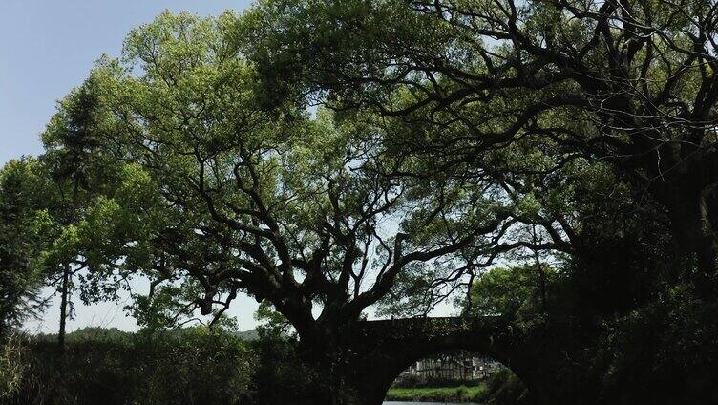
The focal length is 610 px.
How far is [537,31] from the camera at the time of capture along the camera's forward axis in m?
12.4

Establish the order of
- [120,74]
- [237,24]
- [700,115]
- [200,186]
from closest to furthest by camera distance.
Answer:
[700,115]
[237,24]
[200,186]
[120,74]

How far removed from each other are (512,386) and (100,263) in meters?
23.8

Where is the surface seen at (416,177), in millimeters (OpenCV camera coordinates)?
(1543, -676, 16172)

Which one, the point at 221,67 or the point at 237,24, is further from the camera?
the point at 221,67

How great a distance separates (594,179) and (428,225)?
5891 millimetres

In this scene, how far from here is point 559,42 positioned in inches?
508

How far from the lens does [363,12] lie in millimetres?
11836

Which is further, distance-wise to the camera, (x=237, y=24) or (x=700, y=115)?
(x=237, y=24)

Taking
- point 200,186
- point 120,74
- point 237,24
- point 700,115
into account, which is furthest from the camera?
point 120,74

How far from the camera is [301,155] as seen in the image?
19.7 m

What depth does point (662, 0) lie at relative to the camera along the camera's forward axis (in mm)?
6770

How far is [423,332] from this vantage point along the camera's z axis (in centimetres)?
2388

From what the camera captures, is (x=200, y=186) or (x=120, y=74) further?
(x=120, y=74)

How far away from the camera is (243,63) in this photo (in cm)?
1723

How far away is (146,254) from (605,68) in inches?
488

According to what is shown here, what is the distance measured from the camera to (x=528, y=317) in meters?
22.4

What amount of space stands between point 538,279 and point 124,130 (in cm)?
1623

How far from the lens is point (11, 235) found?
1505 cm

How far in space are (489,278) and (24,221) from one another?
19.6 m

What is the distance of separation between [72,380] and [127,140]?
911 cm

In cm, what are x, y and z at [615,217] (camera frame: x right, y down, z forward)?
(693, 40, 1636)

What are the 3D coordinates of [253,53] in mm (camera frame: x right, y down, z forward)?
(-2297, -3233, 13180)
